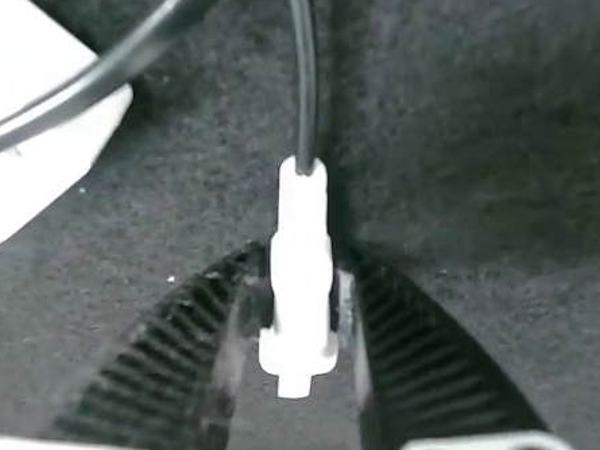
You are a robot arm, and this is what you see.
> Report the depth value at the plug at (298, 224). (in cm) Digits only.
10.9
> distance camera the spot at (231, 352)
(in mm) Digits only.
105
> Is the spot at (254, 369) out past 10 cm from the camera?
yes
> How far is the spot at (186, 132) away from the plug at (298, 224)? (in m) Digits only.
0.025
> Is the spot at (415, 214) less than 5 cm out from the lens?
no
